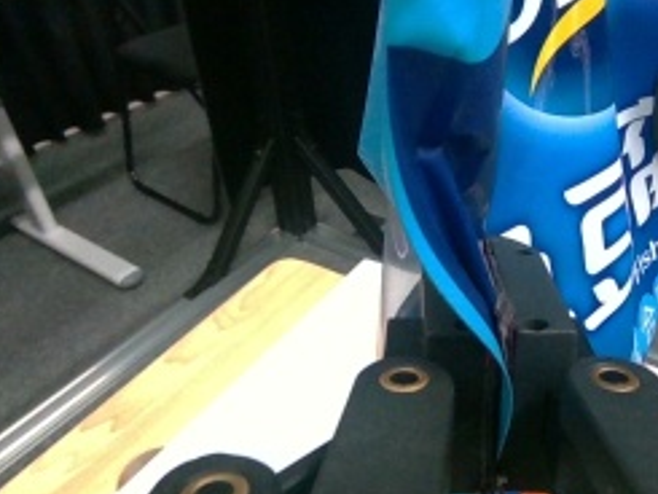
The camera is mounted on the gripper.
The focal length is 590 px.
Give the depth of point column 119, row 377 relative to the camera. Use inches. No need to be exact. 52
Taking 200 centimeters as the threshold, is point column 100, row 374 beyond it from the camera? no
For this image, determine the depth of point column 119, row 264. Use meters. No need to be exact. 1.60
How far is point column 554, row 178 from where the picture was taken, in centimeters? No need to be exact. 12
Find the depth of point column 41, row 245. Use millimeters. 1749
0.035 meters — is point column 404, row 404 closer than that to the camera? no
